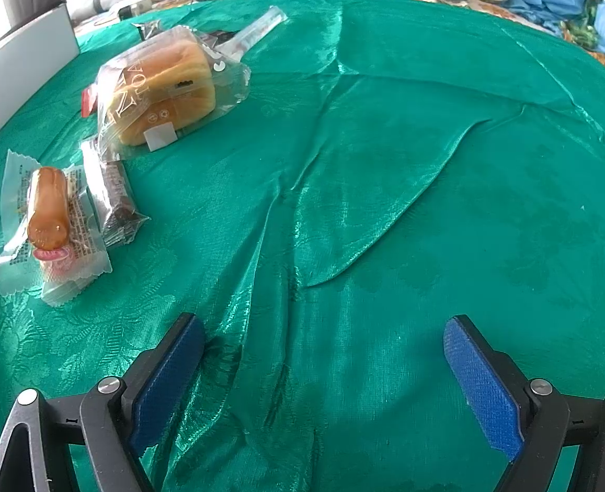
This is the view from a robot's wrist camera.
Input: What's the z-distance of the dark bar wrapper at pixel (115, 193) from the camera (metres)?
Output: 0.149m.
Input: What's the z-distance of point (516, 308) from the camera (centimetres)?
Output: 11.5cm.
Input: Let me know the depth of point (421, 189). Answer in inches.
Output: 6.1in.
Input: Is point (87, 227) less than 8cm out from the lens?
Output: No.
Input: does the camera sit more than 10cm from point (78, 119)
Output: Yes.
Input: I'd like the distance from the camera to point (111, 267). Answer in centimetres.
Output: 13.5cm.
